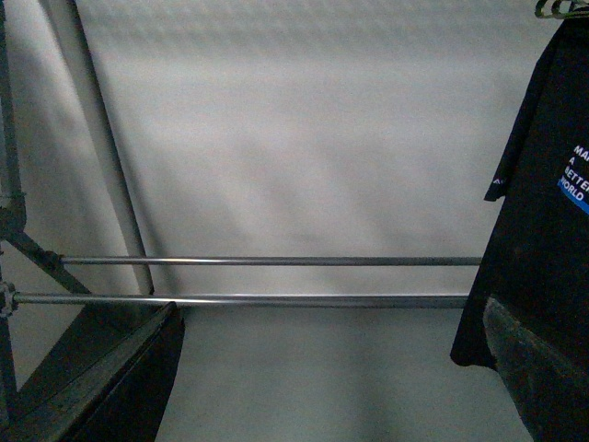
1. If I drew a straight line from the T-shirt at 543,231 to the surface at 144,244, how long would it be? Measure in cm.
140.0
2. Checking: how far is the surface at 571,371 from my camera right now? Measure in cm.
7.0
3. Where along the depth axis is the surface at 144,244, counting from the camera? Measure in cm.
154.2
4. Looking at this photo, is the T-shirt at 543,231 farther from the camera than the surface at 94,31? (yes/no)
no
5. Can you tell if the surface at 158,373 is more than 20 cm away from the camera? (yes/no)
no
